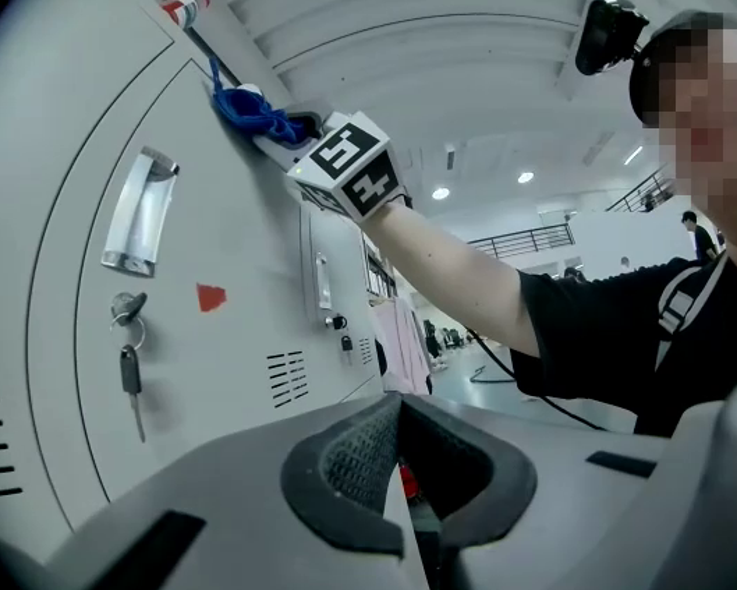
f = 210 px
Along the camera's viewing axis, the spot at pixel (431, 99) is 100 cm out.
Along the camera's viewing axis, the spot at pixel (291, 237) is 32 cm out.
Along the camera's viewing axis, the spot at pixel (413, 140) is 124 cm out.
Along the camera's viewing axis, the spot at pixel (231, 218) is 21 cm out.
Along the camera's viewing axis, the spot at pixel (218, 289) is 18 cm out.
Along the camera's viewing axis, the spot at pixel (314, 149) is 17 cm out.
